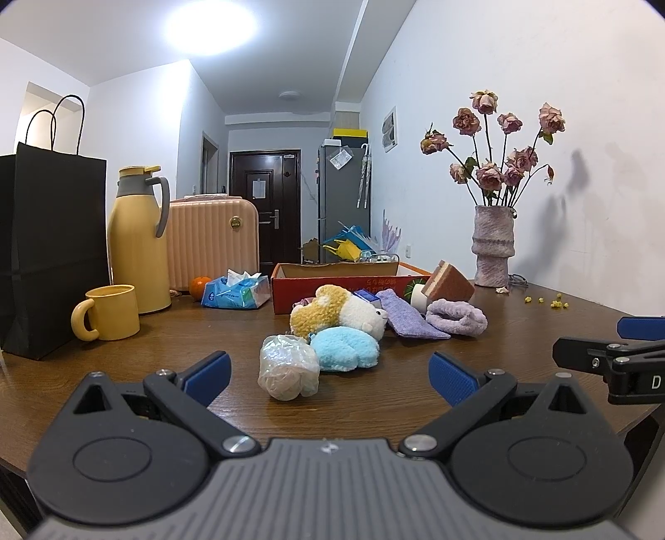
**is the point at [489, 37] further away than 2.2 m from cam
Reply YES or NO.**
NO.

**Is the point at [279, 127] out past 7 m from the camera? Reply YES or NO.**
NO.

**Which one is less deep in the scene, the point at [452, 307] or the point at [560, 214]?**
The point at [452, 307].

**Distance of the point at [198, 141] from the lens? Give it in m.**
Approximately 3.19 m.

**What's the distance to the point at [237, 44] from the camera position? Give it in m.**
Approximately 2.30 m.

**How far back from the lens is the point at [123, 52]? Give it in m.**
Approximately 1.92 m.

